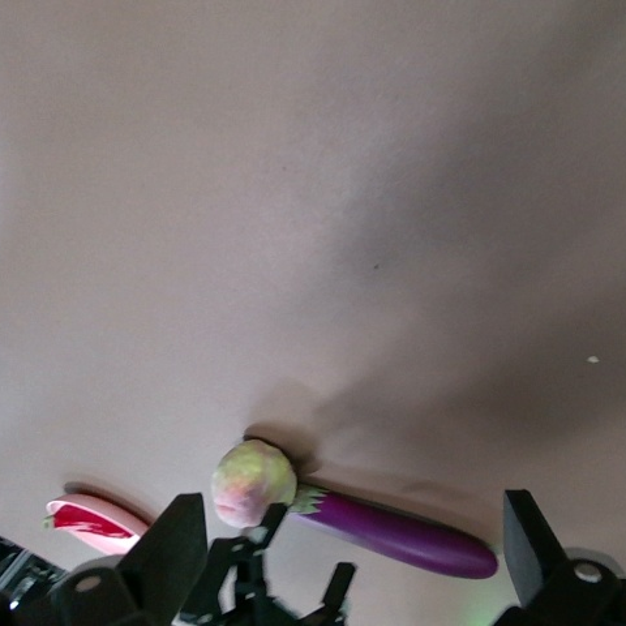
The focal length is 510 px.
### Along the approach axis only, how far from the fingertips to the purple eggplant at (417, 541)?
27.9 cm

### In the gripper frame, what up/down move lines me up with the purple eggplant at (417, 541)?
down 18.3 cm

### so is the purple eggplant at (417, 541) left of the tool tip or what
nope

